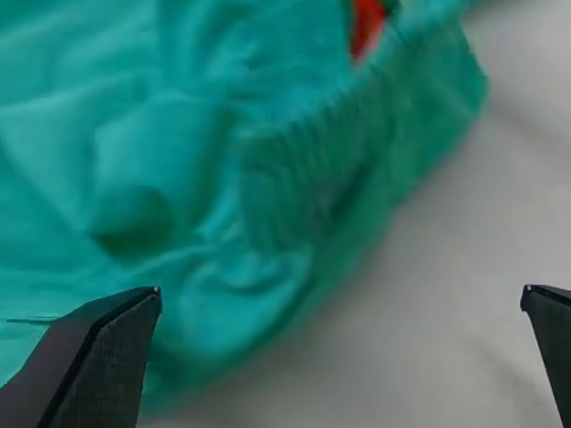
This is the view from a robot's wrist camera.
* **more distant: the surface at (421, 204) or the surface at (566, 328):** the surface at (421, 204)
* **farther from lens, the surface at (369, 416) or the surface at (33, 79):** the surface at (33, 79)
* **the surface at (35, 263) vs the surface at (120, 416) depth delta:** 5.2 cm
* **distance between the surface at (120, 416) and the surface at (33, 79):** 11.7 cm
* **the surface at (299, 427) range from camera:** 12.1 cm
